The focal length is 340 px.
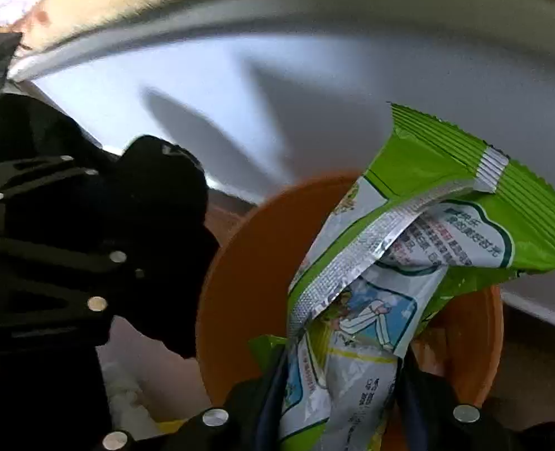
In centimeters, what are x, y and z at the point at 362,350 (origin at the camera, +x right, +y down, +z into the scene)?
(2.3, 3.5, 9.0)

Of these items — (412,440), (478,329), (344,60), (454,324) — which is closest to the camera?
(412,440)

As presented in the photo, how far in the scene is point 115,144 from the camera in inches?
27.35

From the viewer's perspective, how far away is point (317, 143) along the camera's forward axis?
0.958ft

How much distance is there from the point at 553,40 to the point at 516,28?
0.013 metres

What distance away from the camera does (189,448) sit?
64mm

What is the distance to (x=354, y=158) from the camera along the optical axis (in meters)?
0.280

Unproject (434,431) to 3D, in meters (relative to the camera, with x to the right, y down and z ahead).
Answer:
(0.035, 0.048, 0.063)

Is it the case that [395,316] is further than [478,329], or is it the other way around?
[478,329]

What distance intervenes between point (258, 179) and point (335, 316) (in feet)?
1.183

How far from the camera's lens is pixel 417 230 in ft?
0.305

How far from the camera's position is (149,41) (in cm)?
26.3

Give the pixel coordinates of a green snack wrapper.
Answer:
(395, 272)

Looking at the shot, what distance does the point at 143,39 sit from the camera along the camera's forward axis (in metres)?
0.249

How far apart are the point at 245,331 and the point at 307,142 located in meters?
0.187

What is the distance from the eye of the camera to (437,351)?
345 millimetres

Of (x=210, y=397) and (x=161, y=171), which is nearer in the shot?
(x=161, y=171)

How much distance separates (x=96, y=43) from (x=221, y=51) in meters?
0.132
